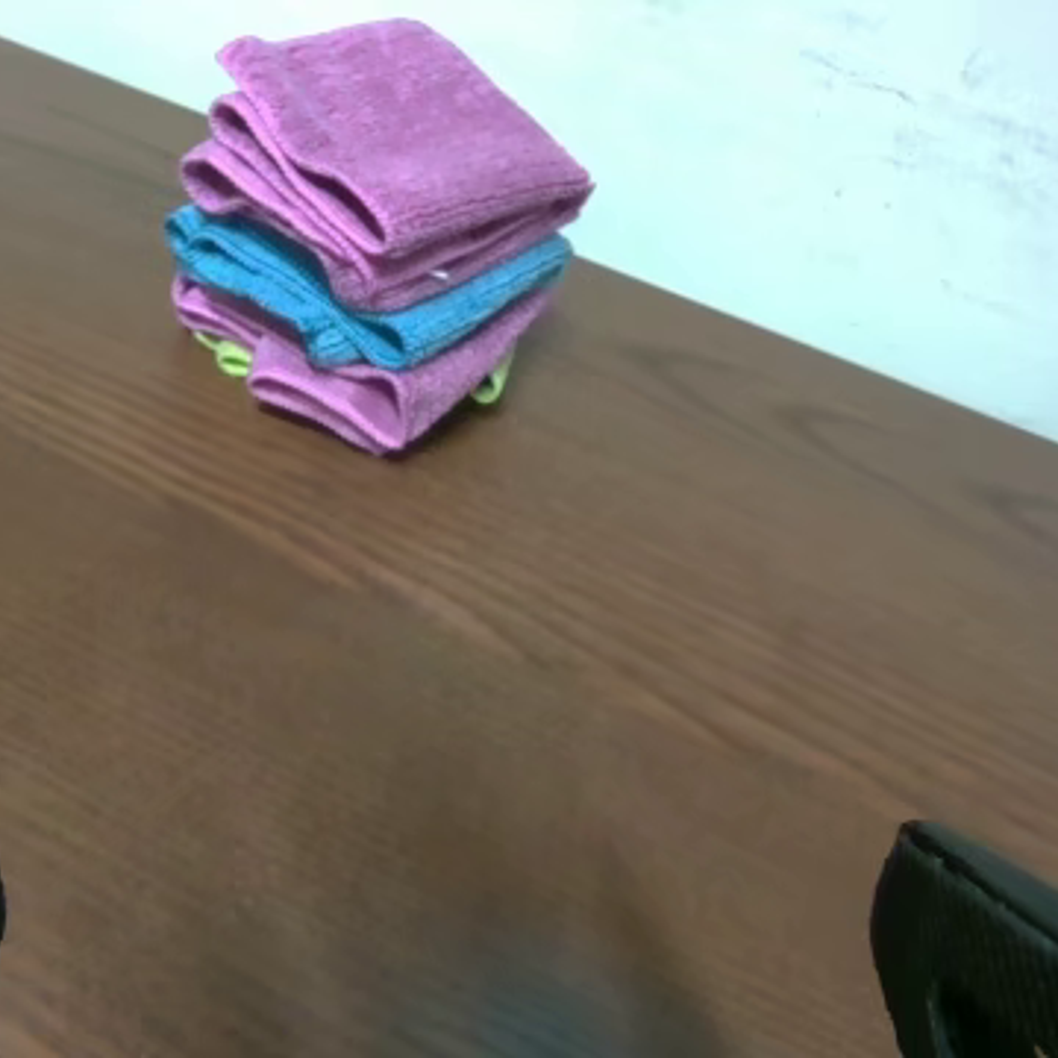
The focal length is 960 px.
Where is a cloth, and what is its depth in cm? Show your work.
Pixel: (374, 151)
Edges: (222, 54), (516, 254)
Apparent size = √((516 − 222)² + (254 − 54)²) = 356 px
Physical size ≈ 13.5 cm
Depth = focal length × physical size / apparent size = 960 × 13.5 / 356 = 36.4 cm
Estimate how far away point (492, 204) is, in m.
0.368
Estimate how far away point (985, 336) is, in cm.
57.1
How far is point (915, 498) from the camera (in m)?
0.480
